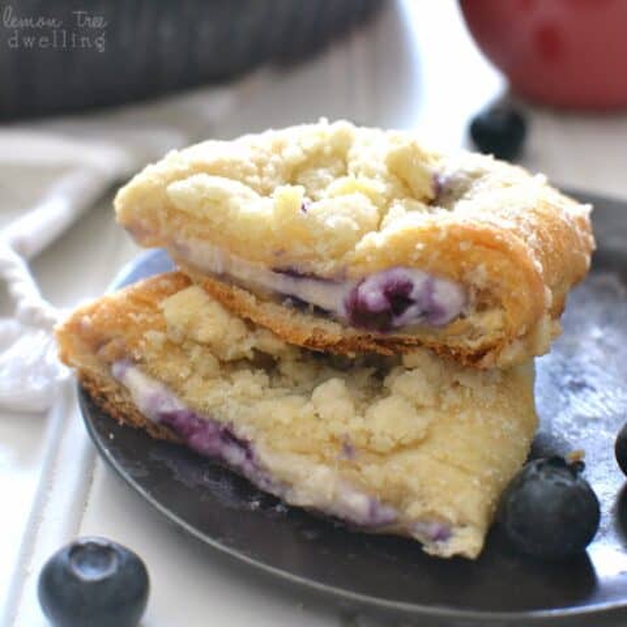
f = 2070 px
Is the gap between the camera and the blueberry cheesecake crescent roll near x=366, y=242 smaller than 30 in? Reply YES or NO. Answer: YES
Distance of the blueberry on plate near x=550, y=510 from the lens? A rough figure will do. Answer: Approx. 12 in
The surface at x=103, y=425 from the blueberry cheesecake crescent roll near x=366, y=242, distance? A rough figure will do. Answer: Approx. 2 in
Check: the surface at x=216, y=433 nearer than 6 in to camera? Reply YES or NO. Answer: NO
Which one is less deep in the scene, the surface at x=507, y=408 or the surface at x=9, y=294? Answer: The surface at x=507, y=408
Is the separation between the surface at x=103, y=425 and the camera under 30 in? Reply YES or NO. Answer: YES
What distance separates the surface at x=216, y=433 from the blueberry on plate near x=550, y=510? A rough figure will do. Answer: Approx. 2 in
